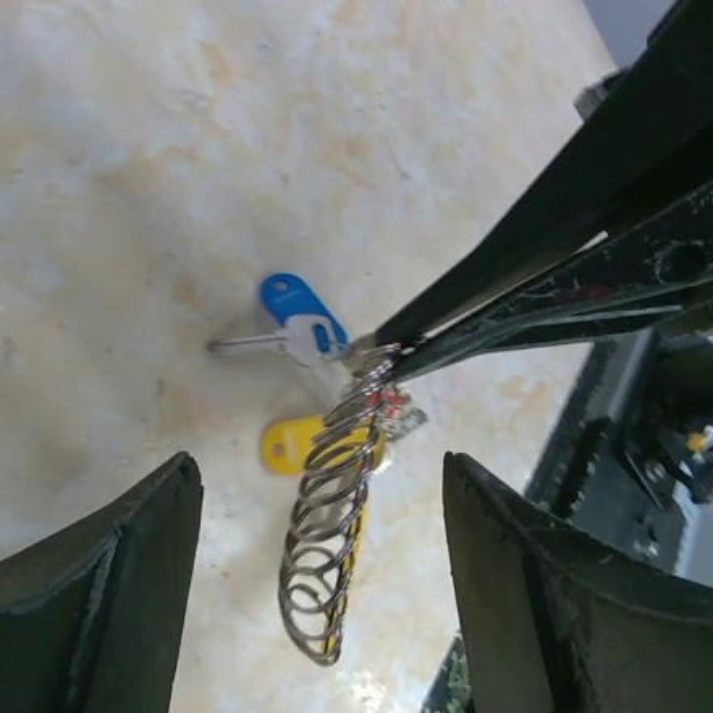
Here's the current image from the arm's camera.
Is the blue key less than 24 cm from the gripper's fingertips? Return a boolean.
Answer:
true
